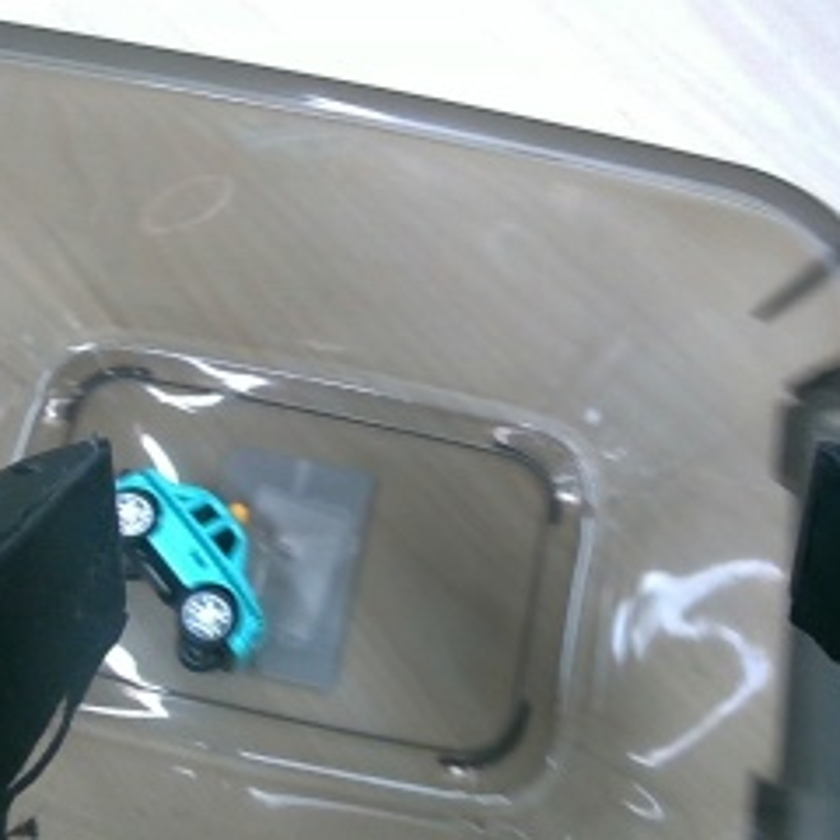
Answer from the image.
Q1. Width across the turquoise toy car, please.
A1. 28 millimetres or so.

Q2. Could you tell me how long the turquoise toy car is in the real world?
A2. 60 millimetres.

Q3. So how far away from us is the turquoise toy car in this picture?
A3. 212 millimetres, roughly.

